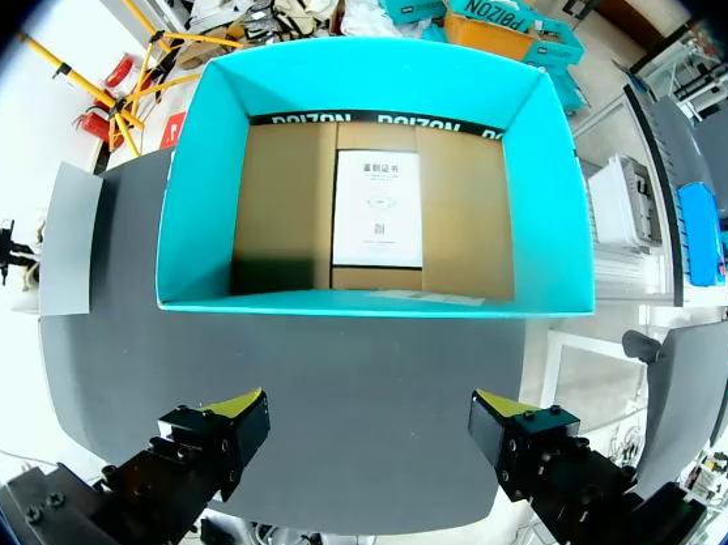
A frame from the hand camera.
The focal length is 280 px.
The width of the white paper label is 11.3 centimeters.
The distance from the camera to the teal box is 25.2 centimeters.
